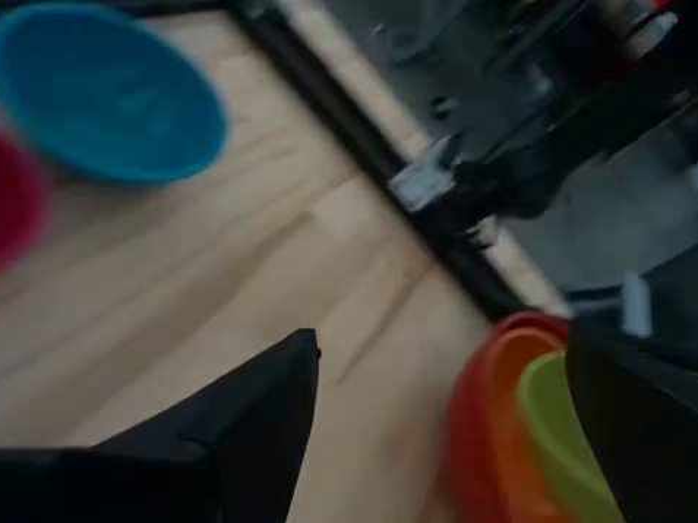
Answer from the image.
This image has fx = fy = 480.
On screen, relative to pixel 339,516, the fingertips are higher.
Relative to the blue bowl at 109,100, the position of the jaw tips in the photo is lower.
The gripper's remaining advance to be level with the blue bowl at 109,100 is 0.30m.
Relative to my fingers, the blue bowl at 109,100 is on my left.
